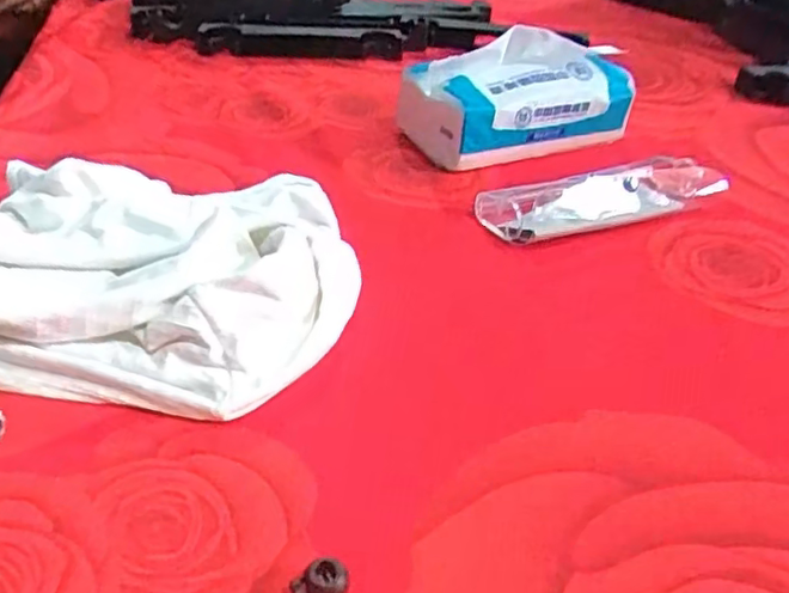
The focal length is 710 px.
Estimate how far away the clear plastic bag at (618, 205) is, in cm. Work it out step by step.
Edges: (479, 223), (723, 174)
Actual size ≈ 16.2 cm
Size in pixels = sqrt((723 - 479)^2 + (223 - 174)^2) = 249 px
Distance = focal length * actual size / size in pixels = 710 * 16.2 / 249 = 46.2 cm
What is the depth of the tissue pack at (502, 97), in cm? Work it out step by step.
Edges: (396, 123), (630, 72)
Actual size ≈ 18.1 cm
Size in pixels = sqrt((630 - 396)^2 + (123 - 72)^2) = 239 px
Distance = focal length * actual size / size in pixels = 710 * 18.1 / 239 = 53.8 cm
